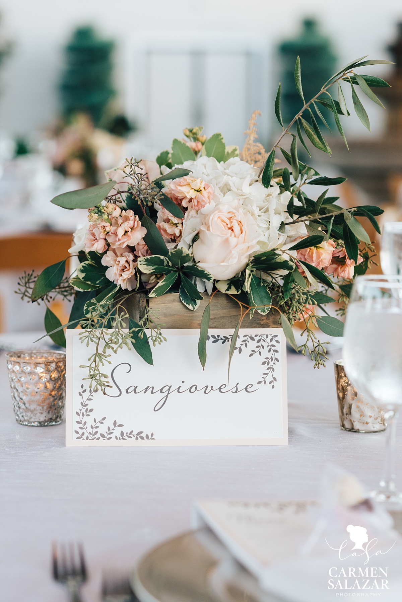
**What's the as-the-crow-flies distance from point [180, 265] to the tealight candle at pixel [37, 386]?
1: 19.3 centimetres
2: 9.1 centimetres**
1

**Less than 220 centimetres from the camera: is that where the rustic wood container is?
1: Yes
2: No**
1

**Quick one: depth of the white place card?
1: 91.6 centimetres
2: 22.4 centimetres
3: 45.3 centimetres
4: 185.4 centimetres**
1

**What's the camera's distance to the tealight candle at pixel [37, 386]?
1: 93.1 centimetres
2: 42.4 centimetres
3: 19.3 centimetres
4: 204.8 centimetres**
1

**Is point [297, 208] in excess of 200 centimetres from the lens?
1: No
2: Yes**
1

**Please determine how far apart the peach carnation at pixel [190, 192] and the white place card at pixel [181, 393] are.
1: 19.8 centimetres
2: 40.0 centimetres
3: 164.0 centimetres
4: 81.0 centimetres**
1

